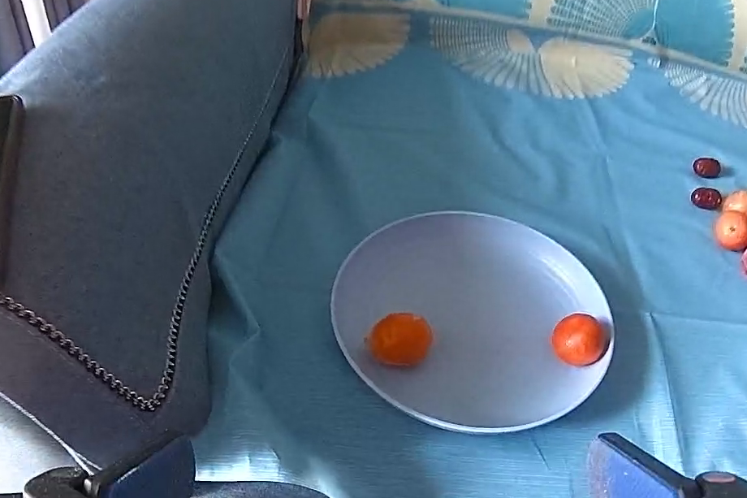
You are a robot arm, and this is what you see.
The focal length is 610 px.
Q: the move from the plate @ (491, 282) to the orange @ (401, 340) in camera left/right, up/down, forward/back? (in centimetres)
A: left 6.8 centimetres, down 3.8 centimetres, back 6.5 centimetres
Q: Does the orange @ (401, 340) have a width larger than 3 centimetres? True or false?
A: true
